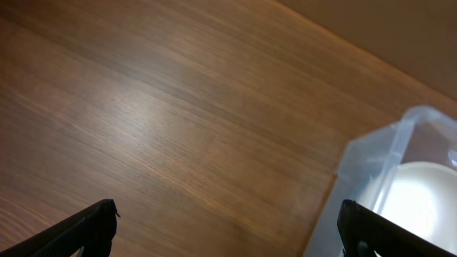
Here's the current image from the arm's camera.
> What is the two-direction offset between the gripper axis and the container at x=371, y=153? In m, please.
right 0.19 meters / down 0.09 meters
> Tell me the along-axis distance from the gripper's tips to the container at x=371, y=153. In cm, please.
about 19 centimeters
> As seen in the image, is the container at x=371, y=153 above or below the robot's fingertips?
above
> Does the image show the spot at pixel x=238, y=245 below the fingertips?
yes
